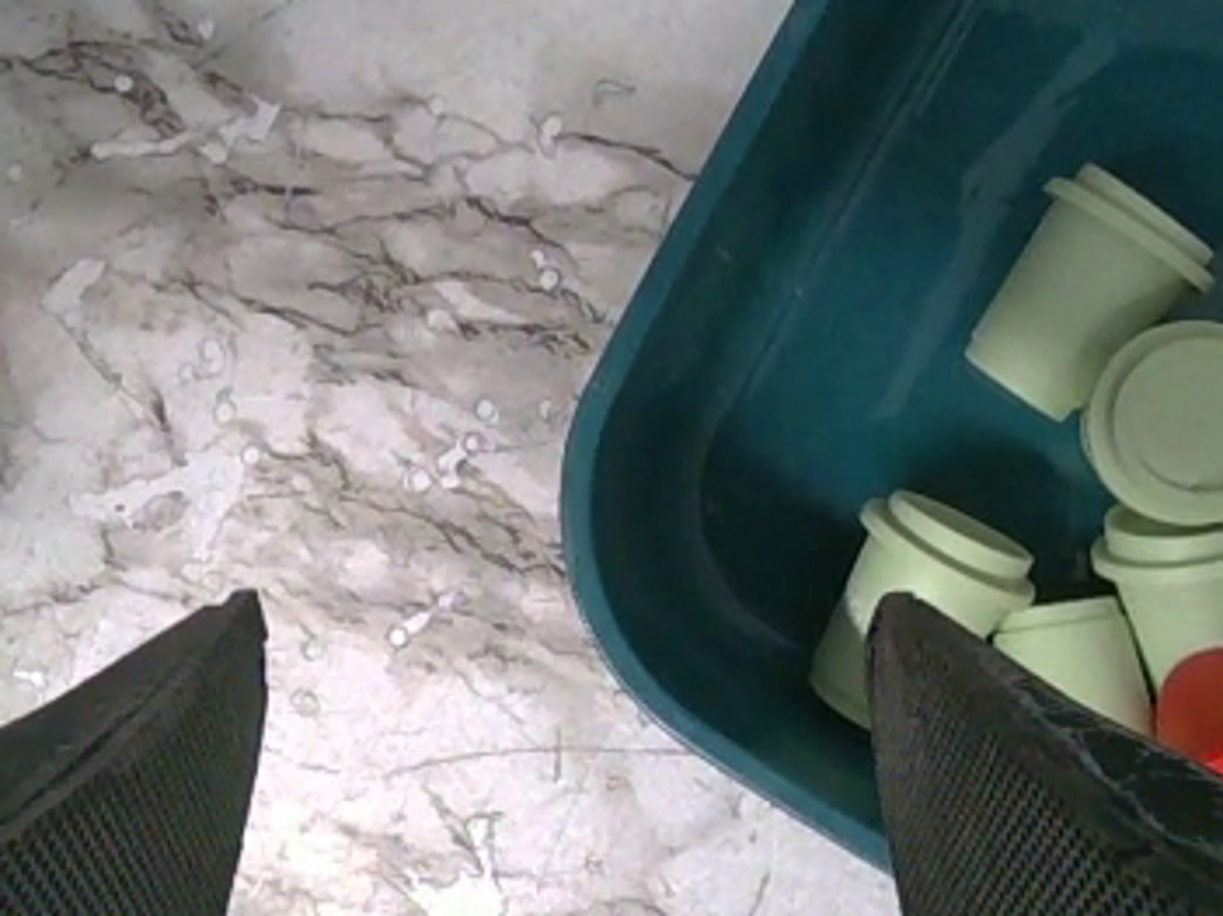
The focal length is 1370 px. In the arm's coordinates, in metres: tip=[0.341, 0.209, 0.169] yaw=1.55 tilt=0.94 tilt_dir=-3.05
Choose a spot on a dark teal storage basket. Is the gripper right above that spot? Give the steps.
Dark teal storage basket: at (858, 120)
Spot straight below the gripper: (642, 603)
Error right in the picture ≈ 0.042 m
Error up in the picture ≈ 0.099 m
Picture right, in the arm's axes = (cos(yaw), sin(yaw)) = (cos(1.55), sin(1.55)) = (0.021, 1.000)
Picture up, in the arm's axes = (-sin(yaw), cos(yaw)) = (-1.000, 0.021)
Move = error right · picture right + error up · picture up = 0.042 · (0.021, 1.000) + 0.099 · (-1.000, 0.021) = (-0.098, 0.044) m
Goal = tip + move = (0.341, 0.209) + (-0.098, 0.044) = (0.243, 0.253) m
Length of the move = √((-0.098)² + 0.044²) = 0.107 m
Lined up (within 0.02 m)? 0.107 ≥ 0.02, so no
